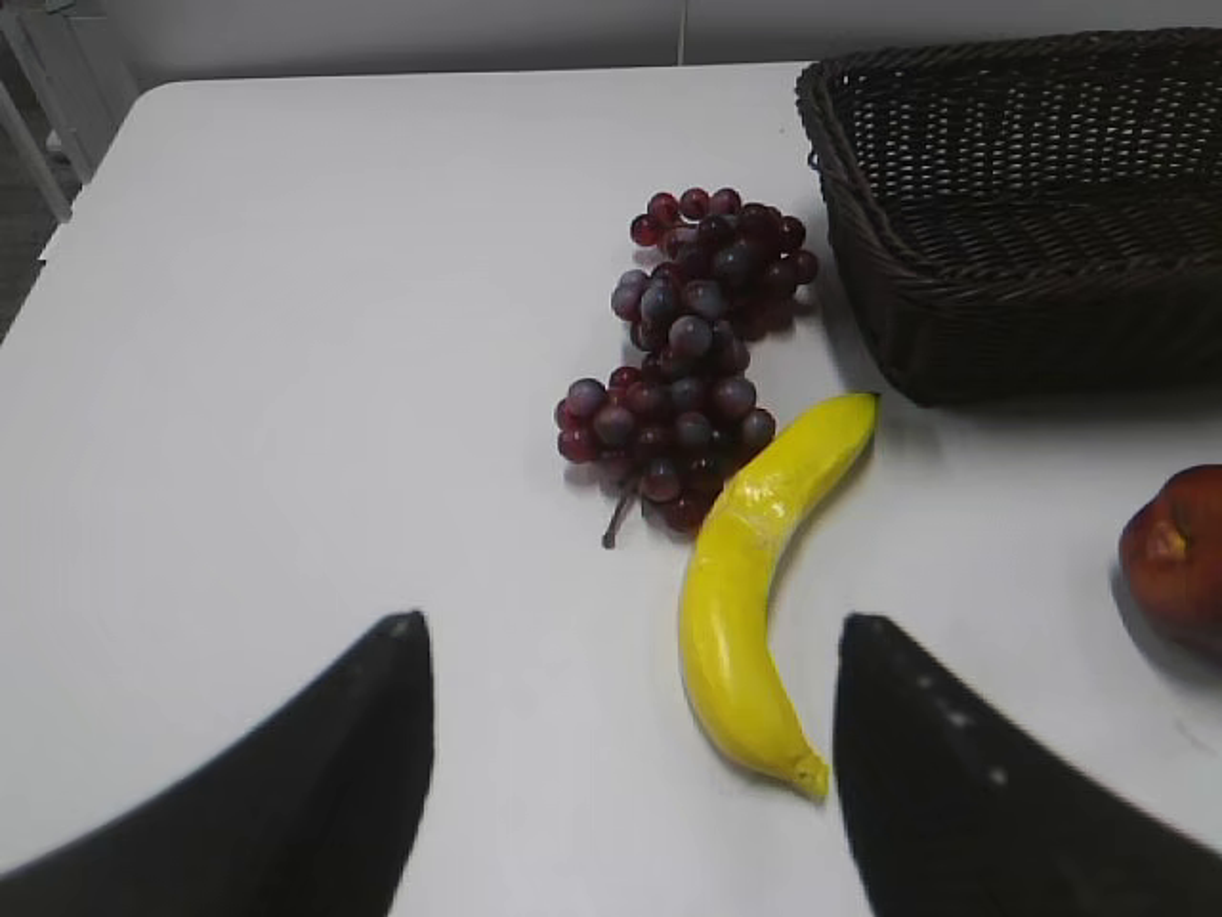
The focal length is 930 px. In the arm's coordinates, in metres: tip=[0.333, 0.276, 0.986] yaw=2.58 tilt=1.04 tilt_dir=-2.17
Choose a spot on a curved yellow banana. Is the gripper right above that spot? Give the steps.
Curved yellow banana: at (755, 589)
Where the gripper would land: below the image
Offset right in the image ≈ 0.062 m
Offset up in the image ≈ 0.125 m
Image right, in the arm's axes = (cos(yaw), sin(yaw)) = (cos(2.58), sin(2.58)) = (-0.846, 0.533)
Image up, in the arm's axes = (-sin(yaw), cos(yaw)) = (-0.533, -0.846)
Move = offset right * image right + offset up * image up = 0.062 * (-0.846, 0.533) + 0.125 * (-0.533, -0.846) = (-0.119, -0.073) m
Target = tip + move = (0.333, 0.276) + (-0.119, -0.073) = (0.214, 0.203) m
Distance to move = sqrt((-0.119)^2 + (-0.073)^2) = 0.140 m
Lined up (within 0.02 m)? 0.140 >= 0.02, so no
